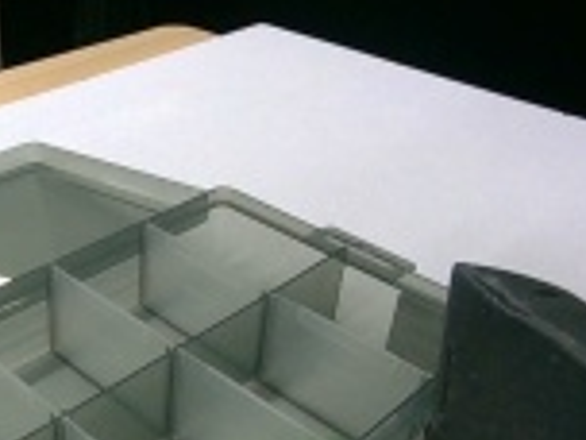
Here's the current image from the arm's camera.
**Question:** What's the depth to the point at (206, 368)?
**Answer:** 259 millimeters

**Question:** Depth of the point at (106, 9) from the viewer?
**Answer:** 1546 millimeters

**Question:** Distance of the point at (71, 372) relative to the point at (106, 422)?
**Answer:** 60 millimeters

**Question:** How far into the scene is the point at (36, 171), counting from the camera?
**Answer:** 444 millimeters

**Question:** Which is at less depth: the point at (113, 106) or the point at (106, 422)?
**Answer:** The point at (106, 422)

**Question:** Which is the more faraway one, the point at (375, 113) or the point at (71, 372)?
**Answer:** The point at (375, 113)

